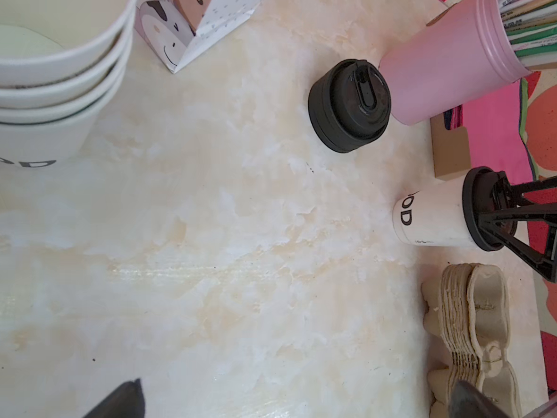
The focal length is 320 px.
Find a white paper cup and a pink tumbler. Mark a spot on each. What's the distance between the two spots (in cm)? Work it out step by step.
White paper cup: pixel (429, 219), depth ≈ 37.3 cm
Pink tumbler: pixel (458, 60), depth ≈ 36.2 cm
Offset across the image ≈ 17.3 cm
Depth offset = 37.3 - 36.2 = 1.1 cm
Distance = sqrt(offset across the image^2 + depth offset^2) = sqrt(17.3^2 + 1.1^2) = 17.3 cm
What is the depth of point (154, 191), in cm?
25.6
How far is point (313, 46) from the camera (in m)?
0.380
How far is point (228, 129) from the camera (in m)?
0.301
